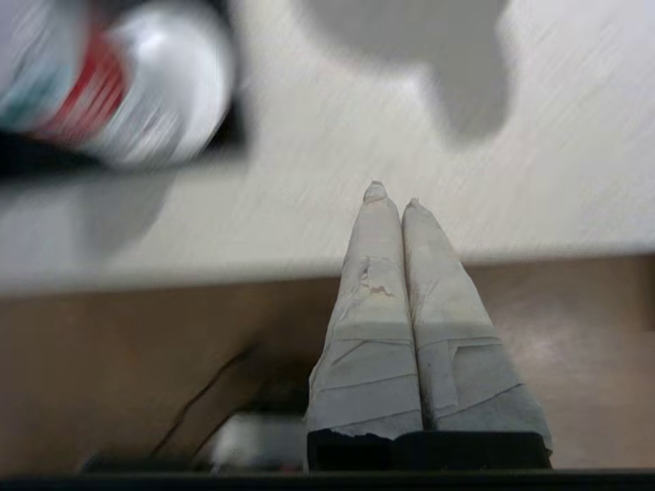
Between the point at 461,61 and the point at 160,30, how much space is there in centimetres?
17.9

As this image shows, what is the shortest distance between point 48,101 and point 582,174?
10.05 inches

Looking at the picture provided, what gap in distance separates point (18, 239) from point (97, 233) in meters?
0.07

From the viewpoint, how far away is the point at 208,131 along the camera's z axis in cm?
26.5

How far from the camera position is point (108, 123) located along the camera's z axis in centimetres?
22.1

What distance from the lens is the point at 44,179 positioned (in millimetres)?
316

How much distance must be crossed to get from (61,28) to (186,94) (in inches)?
3.13

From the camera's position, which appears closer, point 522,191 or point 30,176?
point 522,191

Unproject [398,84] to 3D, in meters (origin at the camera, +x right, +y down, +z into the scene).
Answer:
(0.041, -0.093, 0.250)

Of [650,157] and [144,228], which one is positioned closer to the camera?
[650,157]

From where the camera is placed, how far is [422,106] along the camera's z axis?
24.7 cm

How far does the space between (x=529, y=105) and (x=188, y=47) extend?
202 millimetres

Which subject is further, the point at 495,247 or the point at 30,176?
the point at 30,176

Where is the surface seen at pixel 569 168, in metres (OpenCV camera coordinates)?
(0.130, -0.041, 0.226)

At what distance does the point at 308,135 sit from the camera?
266mm

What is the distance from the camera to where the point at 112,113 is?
21.9 cm

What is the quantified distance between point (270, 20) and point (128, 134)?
0.11m

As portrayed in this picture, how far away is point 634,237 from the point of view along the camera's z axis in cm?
21.8

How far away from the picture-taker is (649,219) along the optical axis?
0.708 ft

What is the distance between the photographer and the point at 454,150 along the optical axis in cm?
24.2

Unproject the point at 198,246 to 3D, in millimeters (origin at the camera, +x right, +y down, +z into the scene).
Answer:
(-81, 1, 288)
